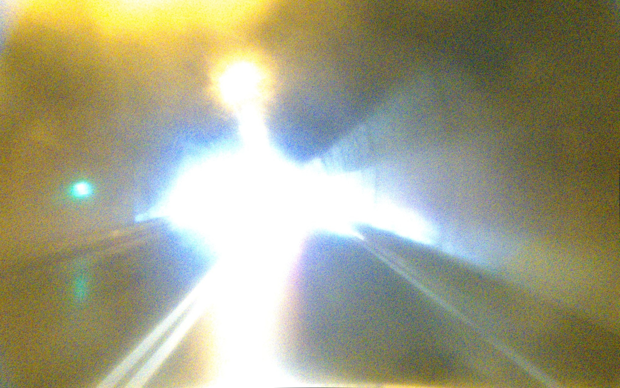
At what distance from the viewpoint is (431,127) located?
46.7ft

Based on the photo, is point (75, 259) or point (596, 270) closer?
point (596, 270)

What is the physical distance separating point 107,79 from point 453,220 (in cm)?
1115

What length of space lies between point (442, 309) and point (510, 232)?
2565mm

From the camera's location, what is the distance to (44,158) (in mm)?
13605

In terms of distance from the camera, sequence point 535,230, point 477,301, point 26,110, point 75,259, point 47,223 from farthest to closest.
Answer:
1. point 47,223
2. point 26,110
3. point 75,259
4. point 535,230
5. point 477,301

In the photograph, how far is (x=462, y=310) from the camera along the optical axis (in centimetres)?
699

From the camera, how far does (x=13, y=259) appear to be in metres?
11.7

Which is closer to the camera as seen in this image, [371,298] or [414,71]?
[371,298]

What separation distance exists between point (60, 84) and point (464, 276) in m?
11.3

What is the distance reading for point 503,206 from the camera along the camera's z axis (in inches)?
377

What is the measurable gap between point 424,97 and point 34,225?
10601 millimetres

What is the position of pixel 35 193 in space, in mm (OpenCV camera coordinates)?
(-7145, 64, 13321)

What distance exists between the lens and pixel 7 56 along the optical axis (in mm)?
11162

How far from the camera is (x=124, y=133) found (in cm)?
1997

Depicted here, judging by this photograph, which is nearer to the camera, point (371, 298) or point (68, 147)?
point (371, 298)

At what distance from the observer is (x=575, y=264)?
6832 millimetres

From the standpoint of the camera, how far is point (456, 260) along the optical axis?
10938 millimetres

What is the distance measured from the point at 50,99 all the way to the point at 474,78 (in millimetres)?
10514

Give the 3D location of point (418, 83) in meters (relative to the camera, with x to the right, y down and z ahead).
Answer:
(2.76, -2.72, 13.96)

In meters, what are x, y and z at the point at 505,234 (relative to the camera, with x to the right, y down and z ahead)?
(3.37, 0.74, 9.23)

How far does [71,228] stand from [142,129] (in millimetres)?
7483

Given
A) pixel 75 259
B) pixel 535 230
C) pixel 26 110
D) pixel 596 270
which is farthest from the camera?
pixel 26 110
